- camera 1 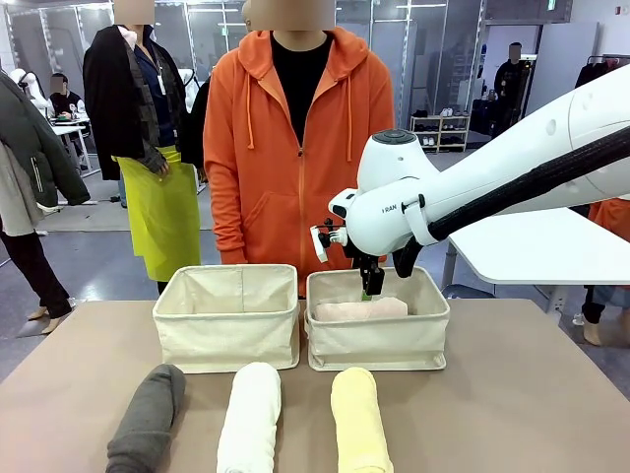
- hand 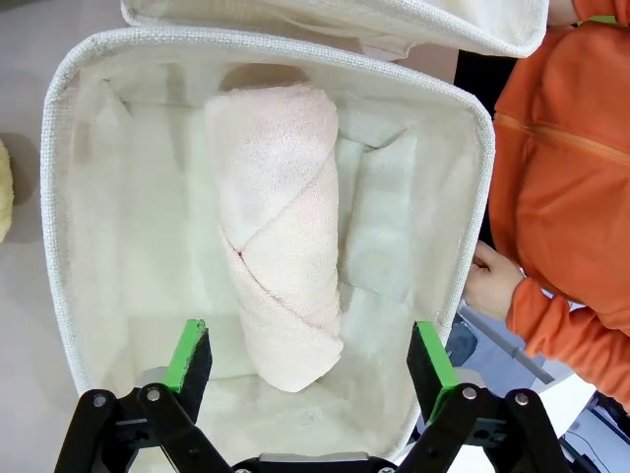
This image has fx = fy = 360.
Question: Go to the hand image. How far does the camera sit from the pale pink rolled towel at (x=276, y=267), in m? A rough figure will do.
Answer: 0.21

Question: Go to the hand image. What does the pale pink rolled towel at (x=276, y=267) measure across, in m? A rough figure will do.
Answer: 0.07

